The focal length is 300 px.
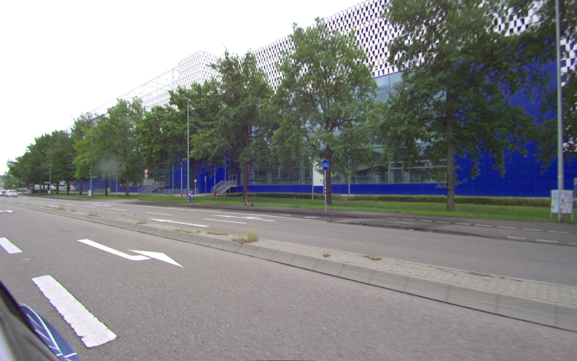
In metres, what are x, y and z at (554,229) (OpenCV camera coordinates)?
(9.12, 1.66, 10.13)

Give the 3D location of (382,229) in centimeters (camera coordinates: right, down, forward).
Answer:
(378, 185, 1151)

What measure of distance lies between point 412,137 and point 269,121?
1261 centimetres

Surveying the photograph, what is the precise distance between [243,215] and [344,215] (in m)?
5.84

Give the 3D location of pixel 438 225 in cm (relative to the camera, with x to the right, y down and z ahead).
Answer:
(594, 173, 1157)

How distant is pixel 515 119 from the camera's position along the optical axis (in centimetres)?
1611

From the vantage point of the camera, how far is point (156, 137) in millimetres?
32509

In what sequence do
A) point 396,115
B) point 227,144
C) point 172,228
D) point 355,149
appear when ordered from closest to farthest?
point 172,228 → point 396,115 → point 355,149 → point 227,144

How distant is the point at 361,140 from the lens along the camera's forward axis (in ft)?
79.4

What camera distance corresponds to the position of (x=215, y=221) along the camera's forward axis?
13.6 m

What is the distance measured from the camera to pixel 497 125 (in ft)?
59.7

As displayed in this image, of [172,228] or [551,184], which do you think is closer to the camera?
[172,228]

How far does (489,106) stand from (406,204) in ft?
36.8

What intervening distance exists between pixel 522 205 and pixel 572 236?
14946 mm

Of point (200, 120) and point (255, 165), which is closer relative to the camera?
point (255, 165)

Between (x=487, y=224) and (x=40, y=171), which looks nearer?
(x=487, y=224)

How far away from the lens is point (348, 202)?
2893cm

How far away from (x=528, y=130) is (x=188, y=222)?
16735 millimetres

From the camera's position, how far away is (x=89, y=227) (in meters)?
11.0

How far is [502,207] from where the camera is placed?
20.5 metres

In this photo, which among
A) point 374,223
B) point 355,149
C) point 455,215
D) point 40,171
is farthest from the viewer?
point 40,171

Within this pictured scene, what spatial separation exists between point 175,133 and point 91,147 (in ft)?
88.4

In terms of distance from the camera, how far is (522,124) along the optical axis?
15.2 m
